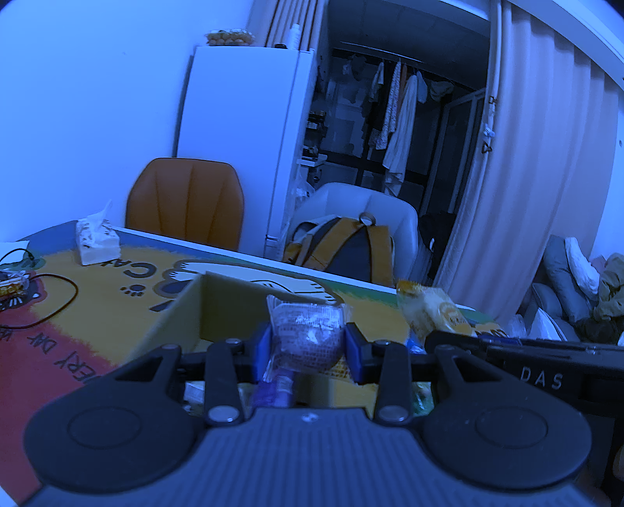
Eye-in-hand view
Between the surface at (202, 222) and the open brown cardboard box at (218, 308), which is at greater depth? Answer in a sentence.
The surface at (202, 222) is farther.
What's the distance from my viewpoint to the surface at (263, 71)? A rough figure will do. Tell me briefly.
101cm or so.
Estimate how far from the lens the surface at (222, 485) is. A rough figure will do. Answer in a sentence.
It's about 4cm away.
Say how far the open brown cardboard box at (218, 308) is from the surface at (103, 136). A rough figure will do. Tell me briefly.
~82cm
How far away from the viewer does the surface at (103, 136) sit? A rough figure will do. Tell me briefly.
71cm, roughly.
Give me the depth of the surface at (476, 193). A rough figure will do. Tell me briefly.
Looks like 147cm.
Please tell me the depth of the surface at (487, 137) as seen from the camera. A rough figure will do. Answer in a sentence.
It's roughly 135cm from the lens.
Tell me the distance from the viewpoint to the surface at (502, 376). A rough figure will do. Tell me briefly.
7cm from the camera.
